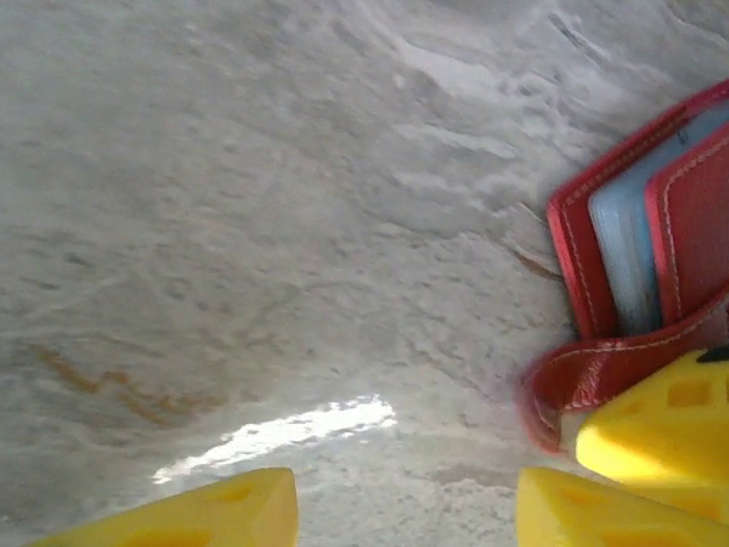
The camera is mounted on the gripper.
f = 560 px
(1) What's the camera depth reading for the pale grey-blue card at (628, 251)? Round it. Reply in plain English.
Solution: 13 centimetres from the camera.
(2) Which of these is closer to the viewer: the spot at (298, 105) or the spot at (539, 271)? Reply in plain English.
Solution: Going with the spot at (298, 105).
(3) What's the range from the camera to the spot at (490, 421)? Round it. Reply in plain English.
Solution: The depth is 14 centimetres.
(4) How far is the spot at (277, 407) from where the picture was taken? Round it. Reply in plain English.
Solution: About 12 centimetres from the camera.
(5) How far from the camera would you say the spot at (20, 226) is? Round it. Reply in plain English.
Solution: The spot at (20, 226) sits about 9 centimetres away.
(6) How far is it from the pale grey-blue card at (628, 251) over to the spot at (298, 105)? Round it. Reply in plain English.
Solution: Looks like 8 centimetres.
(7) When you look at this photo, can you tell me which of the two, the spot at (30, 57) or the spot at (340, 454), is positioned farther away from the camera that took it? Reply in plain English.
Solution: The spot at (340, 454).
